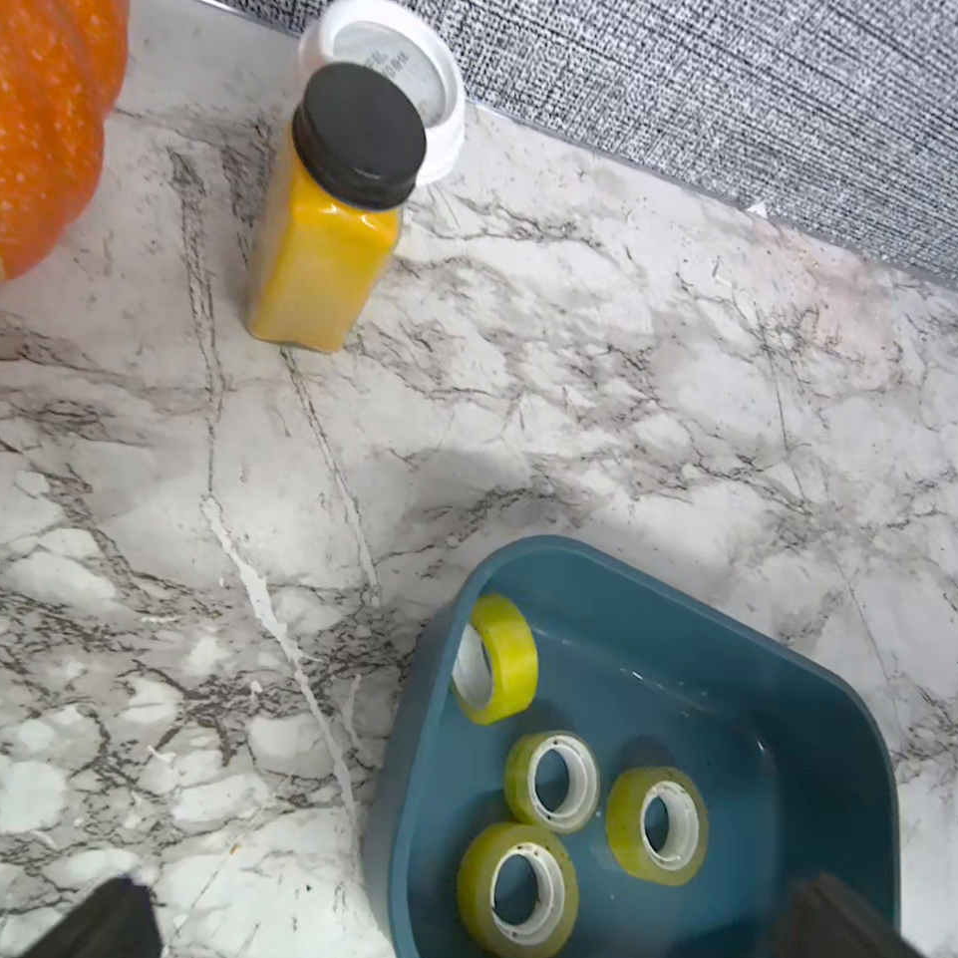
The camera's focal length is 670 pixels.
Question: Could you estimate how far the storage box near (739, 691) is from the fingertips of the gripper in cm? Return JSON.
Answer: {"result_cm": 28.4}

